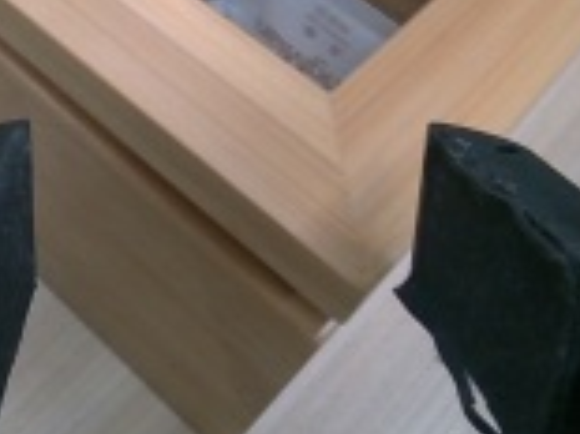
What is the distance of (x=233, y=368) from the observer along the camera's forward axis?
152 millimetres

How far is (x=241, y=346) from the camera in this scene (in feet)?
0.473

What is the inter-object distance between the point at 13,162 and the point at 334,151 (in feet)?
0.142

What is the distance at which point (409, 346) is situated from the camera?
21.5 centimetres

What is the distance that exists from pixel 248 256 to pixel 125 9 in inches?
1.73

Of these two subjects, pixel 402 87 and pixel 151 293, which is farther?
pixel 151 293

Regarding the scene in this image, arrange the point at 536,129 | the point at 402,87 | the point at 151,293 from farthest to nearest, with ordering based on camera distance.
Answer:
1. the point at 536,129
2. the point at 151,293
3. the point at 402,87

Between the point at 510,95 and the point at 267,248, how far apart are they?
0.042 m

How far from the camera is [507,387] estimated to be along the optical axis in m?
0.087

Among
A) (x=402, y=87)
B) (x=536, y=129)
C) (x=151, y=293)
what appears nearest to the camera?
(x=402, y=87)

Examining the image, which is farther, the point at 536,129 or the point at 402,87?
the point at 536,129

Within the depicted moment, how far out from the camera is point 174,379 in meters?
0.176

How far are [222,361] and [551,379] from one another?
83mm

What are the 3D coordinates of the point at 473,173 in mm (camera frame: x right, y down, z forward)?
(19, -5, 91)

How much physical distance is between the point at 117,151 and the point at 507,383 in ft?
0.236

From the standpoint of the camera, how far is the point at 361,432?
0.656ft

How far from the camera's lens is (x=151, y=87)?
0.120 meters

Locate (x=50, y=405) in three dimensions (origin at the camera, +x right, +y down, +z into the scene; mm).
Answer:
(-54, 43, 181)

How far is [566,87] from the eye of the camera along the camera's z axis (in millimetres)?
274

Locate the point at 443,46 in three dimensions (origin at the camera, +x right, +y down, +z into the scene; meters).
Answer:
(0.024, -0.028, 0.135)

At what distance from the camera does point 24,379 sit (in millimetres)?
182

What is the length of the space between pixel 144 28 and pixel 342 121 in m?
0.035
